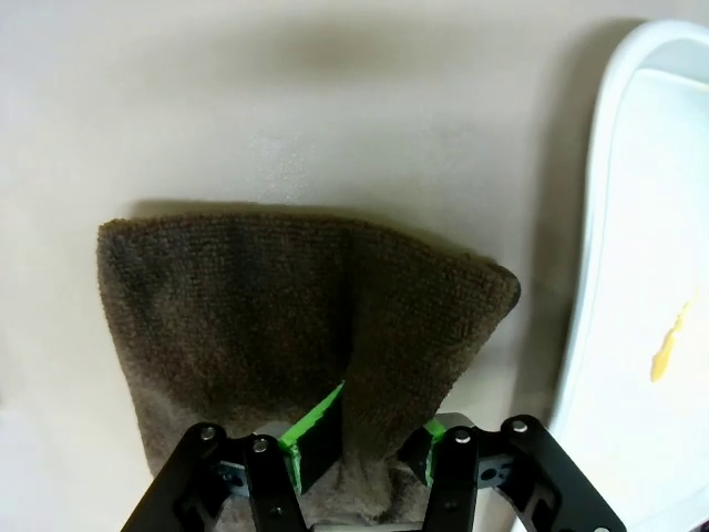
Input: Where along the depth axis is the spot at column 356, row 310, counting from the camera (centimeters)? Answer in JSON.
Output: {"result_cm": 12.0}
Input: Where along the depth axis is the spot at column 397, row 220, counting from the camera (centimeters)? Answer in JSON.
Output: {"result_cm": 12.3}
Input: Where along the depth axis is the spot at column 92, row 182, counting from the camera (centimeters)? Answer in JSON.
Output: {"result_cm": 11.3}
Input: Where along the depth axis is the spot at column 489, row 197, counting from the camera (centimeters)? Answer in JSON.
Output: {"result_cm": 12.2}
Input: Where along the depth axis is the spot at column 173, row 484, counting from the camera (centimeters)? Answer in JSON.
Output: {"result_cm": 8.1}
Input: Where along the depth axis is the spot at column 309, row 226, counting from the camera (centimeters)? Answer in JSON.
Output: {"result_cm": 11.5}
